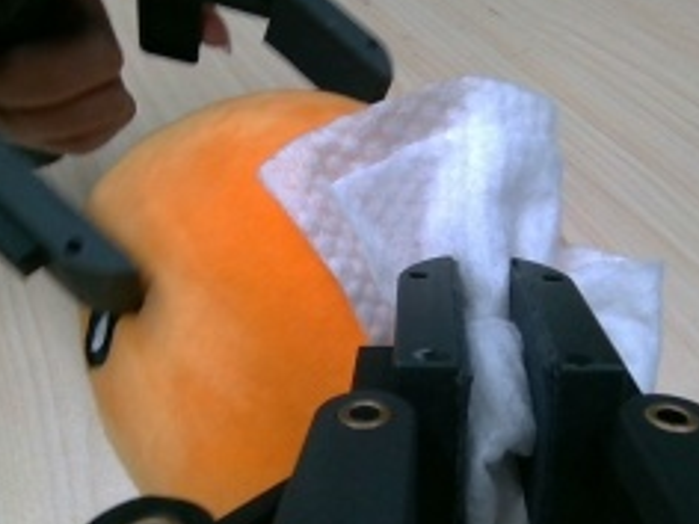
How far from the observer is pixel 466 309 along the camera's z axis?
0.101 meters

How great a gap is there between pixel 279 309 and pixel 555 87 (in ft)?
0.862

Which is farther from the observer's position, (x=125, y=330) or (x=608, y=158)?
(x=608, y=158)

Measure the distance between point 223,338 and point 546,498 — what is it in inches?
2.27

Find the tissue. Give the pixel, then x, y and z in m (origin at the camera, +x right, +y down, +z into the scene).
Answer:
(454,220), at (0.019, -0.007, 0.114)

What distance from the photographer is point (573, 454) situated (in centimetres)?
7.4

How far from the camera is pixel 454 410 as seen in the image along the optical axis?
7.3cm

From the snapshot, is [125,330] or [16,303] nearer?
[125,330]

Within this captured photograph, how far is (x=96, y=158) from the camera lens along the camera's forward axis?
12.53 inches

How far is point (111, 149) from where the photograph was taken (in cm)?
32.2

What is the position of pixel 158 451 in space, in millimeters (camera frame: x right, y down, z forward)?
(-32, 32, 111)

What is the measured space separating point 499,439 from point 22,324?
0.227 meters

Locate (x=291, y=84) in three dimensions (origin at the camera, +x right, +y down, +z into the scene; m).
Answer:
(-0.030, -0.094, 0.346)

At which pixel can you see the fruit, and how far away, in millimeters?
[217, 321], 111 millimeters

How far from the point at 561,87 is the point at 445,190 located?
23.5 centimetres

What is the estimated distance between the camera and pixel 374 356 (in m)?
0.088

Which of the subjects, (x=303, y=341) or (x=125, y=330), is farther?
(x=125, y=330)

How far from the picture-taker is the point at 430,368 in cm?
7.2

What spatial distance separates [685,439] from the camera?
61 mm
